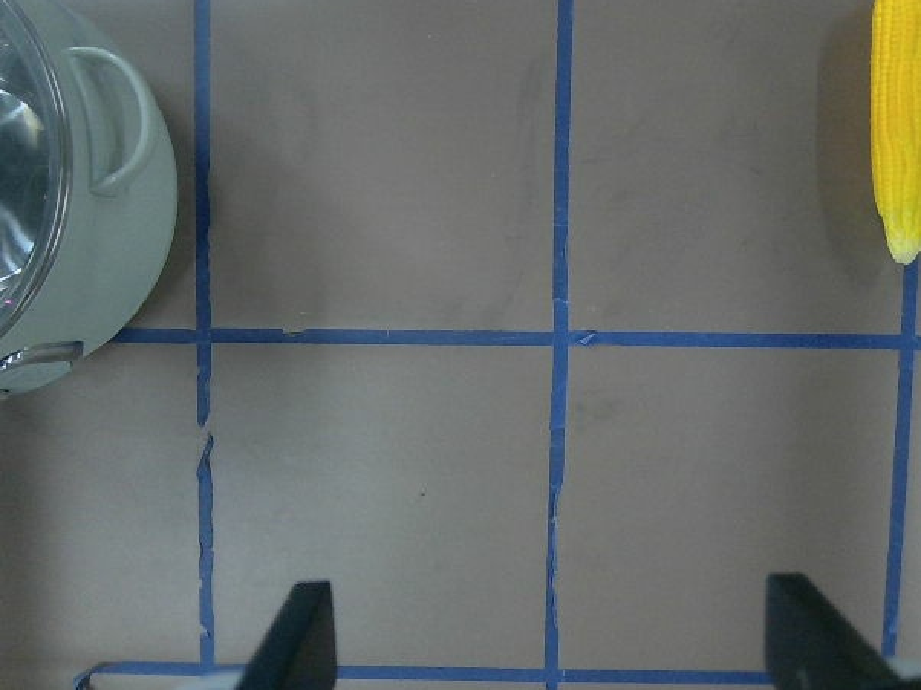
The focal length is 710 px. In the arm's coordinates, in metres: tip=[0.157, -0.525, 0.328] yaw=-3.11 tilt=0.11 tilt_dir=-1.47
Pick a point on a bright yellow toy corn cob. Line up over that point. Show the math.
Bright yellow toy corn cob: at (920, 3)
Where the gripper would land: (516, 419)
Error right in the picture: about 0.246 m
Error up in the picture: about 0.252 m
Picture right, in the arm's axes = (cos(yaw), sin(yaw)) = (cos(-3.11), sin(-3.11)) = (-1.000, -0.032)
Picture up, in the arm's axes = (-sin(yaw), cos(yaw)) = (0.032, -1.000)
Move = error right * picture right + error up * picture up = 0.246 * (-1.000, -0.032) + 0.252 * (0.032, -1.000) = (-0.238, -0.260) m
Target = tip + move = (0.157, -0.525) + (-0.238, -0.260) = (-0.081, -0.785) m
Length of the move = sqrt((-0.238)^2 + (-0.260)^2) = 0.352 m
Already lined up (within 0.02 m)? 0.352 >= 0.02, so no
